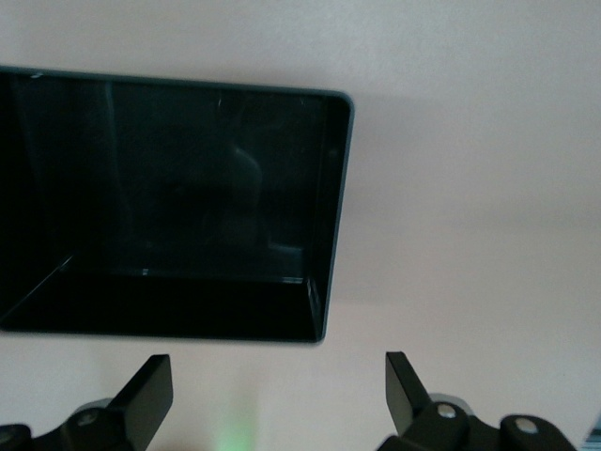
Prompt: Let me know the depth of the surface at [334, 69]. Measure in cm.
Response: 34.3 centimeters from the camera.

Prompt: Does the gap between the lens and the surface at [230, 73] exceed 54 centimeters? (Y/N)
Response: N

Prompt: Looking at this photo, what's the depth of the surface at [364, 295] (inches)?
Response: About 17.9 inches from the camera.

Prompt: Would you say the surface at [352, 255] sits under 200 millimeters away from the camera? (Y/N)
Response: N

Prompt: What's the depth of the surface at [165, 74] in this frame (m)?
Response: I'd estimate 0.341 meters.

